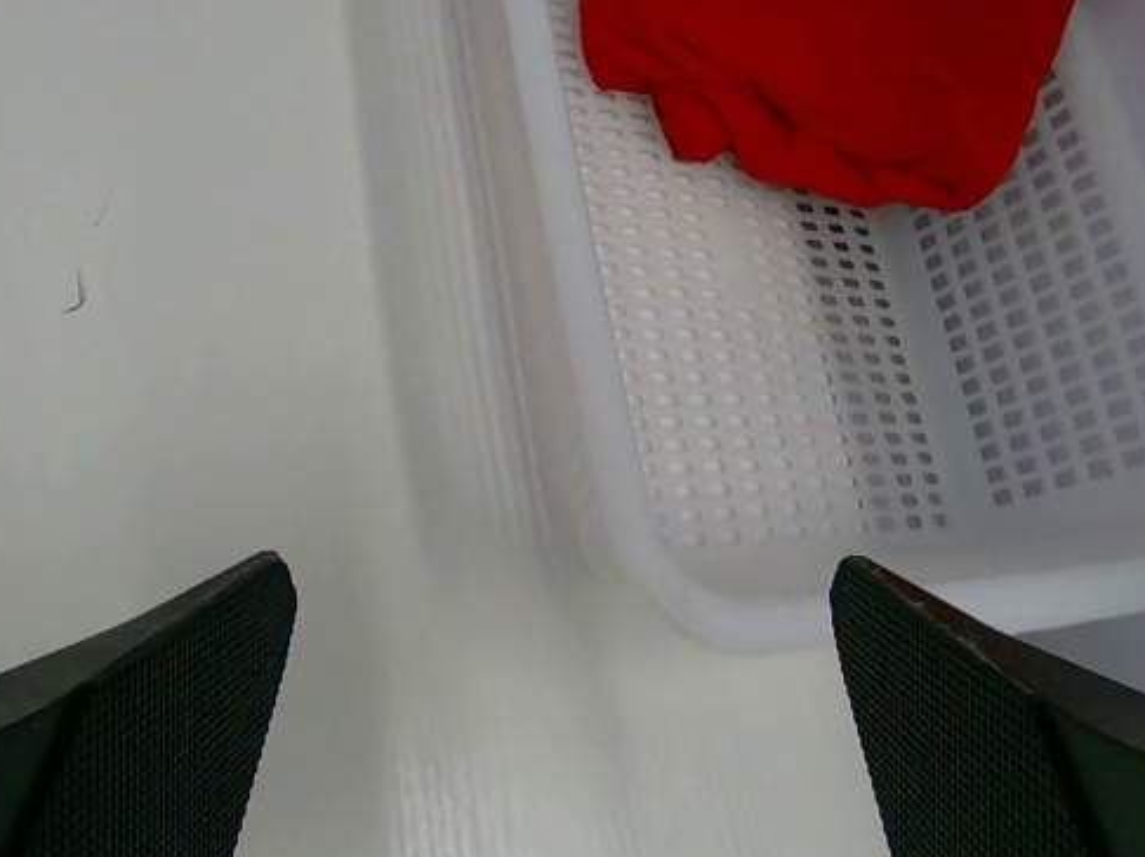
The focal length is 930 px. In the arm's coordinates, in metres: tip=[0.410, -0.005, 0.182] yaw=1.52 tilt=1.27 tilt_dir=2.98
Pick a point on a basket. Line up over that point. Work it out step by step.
Basket: pixel (783, 382)
Spot straight below the gripper: (394, 705)
Gap right in the picture ~ 0.151 m
Gap up in the picture ~ 0.138 m
Picture right, in the arm's axes = (cos(yaw), sin(yaw)) = (cos(1.52), sin(1.52)) = (0.051, 0.999)
Picture up, in the arm's axes = (-sin(yaw), cos(yaw)) = (-0.999, 0.051)
Move = gap right * picture right + gap up * picture up = 0.151 * (0.051, 0.999) + 0.138 * (-0.999, 0.051) = (-0.130, 0.158) m
New position = tip + move = (0.410, -0.005) + (-0.130, 0.158) = (0.280, 0.153) m
Distance to move = sqrt((-0.130)**2 + 0.158**2) = 0.205 m
Lined up to begin with (within 0.02 m)? 0.205 >= 0.02, so no
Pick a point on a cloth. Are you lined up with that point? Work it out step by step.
Cloth: pixel (865, 48)
Spot straight below the gripper: (394, 705)
Gap right in the picture ~ 0.167 m
Gap up in the picture ~ 0.269 m
Picture right, in the arm's axes = (cos(yaw), sin(yaw)) = (cos(1.52), sin(1.52)) = (0.051, 0.999)
Picture up, in the arm's axes = (-sin(yaw), cos(yaw)) = (-0.999, 0.051)
Move = gap right * picture right + gap up * picture up = 0.167 * (0.051, 0.999) + 0.269 * (-0.999, 0.051) = (-0.260, 0.181) m
New position = tip + move = (0.410, -0.005) + (-0.260, 0.181) = (0.150, 0.176) m
Distance to move = sqrt((-0.260)**2 + 0.181**2) = 0.317 m
Lined up (within 0.02 m)? 0.317 >= 0.02, so no
